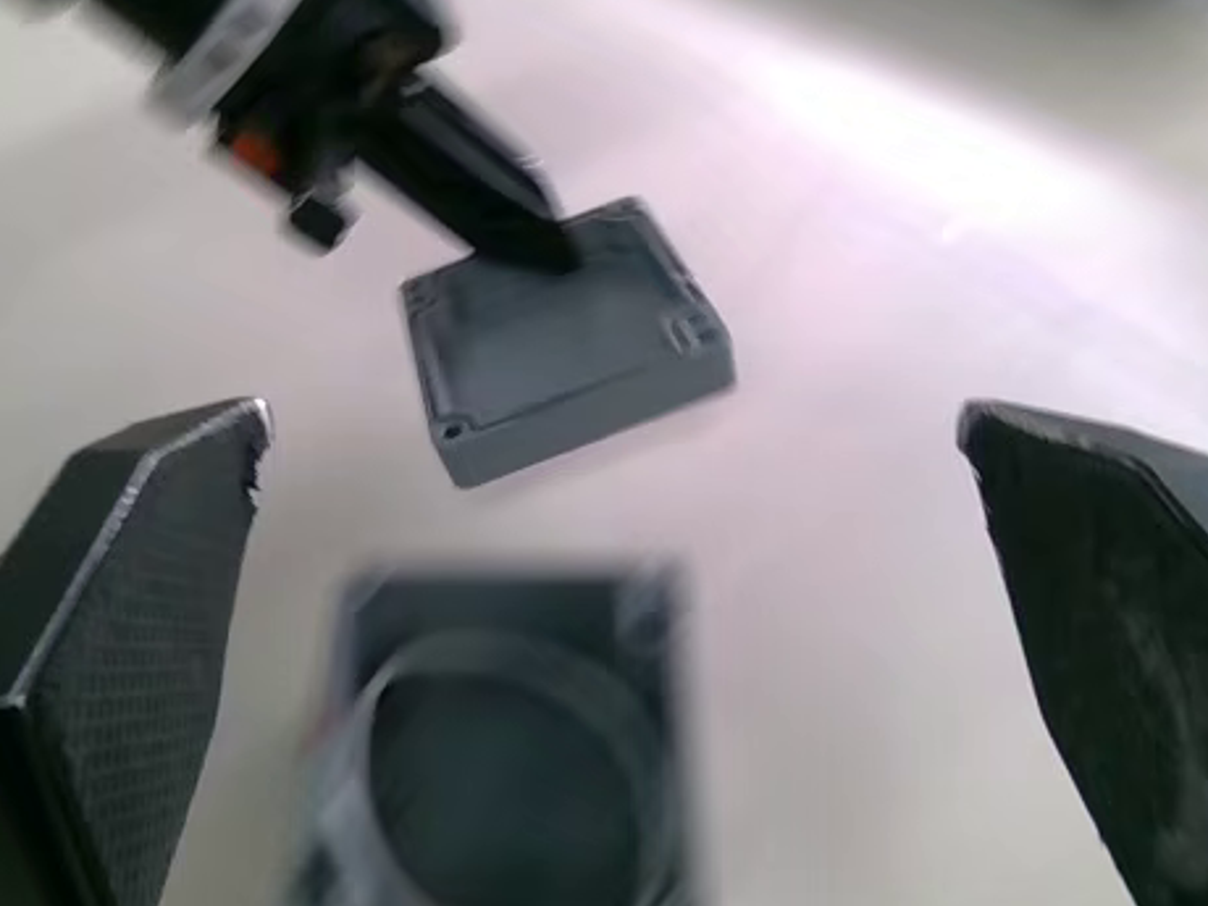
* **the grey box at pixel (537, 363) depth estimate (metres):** 0.244
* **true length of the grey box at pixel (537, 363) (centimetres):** 7.1
